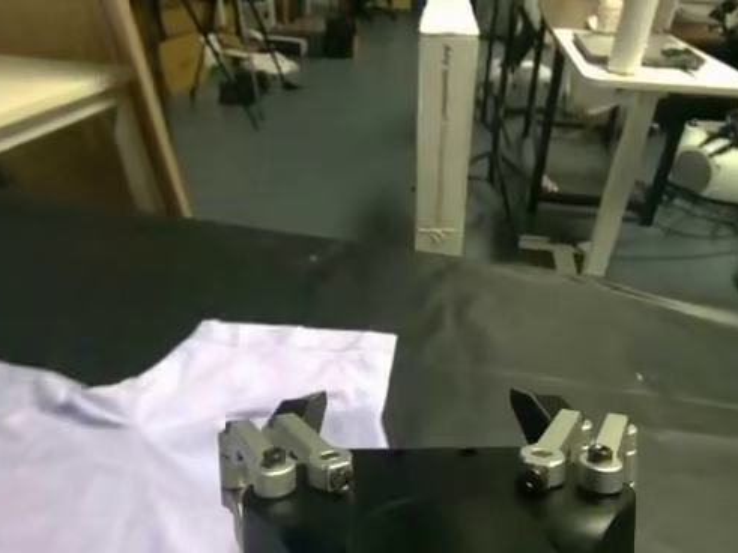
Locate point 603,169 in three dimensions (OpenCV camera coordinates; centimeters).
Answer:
(125.4, -57.4, 257.7)

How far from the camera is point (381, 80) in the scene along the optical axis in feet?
13.314

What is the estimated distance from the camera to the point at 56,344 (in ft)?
1.247

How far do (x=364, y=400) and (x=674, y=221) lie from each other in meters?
2.270

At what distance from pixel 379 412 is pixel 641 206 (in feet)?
7.351

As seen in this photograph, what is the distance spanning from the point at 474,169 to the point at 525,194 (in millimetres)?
356

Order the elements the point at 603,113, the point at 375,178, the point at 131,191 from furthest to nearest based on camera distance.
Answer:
the point at 603,113 > the point at 375,178 > the point at 131,191

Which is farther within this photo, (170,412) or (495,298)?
(495,298)

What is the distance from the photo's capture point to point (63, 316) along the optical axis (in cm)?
40.7

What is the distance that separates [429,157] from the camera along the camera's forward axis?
1.065 metres

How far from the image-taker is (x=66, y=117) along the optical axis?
97.5cm

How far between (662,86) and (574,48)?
0.349m

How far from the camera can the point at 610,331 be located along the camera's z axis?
14.85 inches

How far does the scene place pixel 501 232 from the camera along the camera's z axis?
2047 mm

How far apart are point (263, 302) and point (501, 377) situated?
201 millimetres

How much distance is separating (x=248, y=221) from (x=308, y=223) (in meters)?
0.265

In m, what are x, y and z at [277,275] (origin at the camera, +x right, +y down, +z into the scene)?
(-0.081, -0.001, 0.447)

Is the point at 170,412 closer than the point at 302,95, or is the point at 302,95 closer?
the point at 170,412

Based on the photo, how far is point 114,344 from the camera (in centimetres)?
37.9

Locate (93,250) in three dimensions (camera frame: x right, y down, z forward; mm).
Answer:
(-262, -25, 485)

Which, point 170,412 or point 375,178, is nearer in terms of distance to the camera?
point 170,412

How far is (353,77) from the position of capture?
4104 millimetres

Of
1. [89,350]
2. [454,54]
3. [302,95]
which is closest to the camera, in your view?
[89,350]
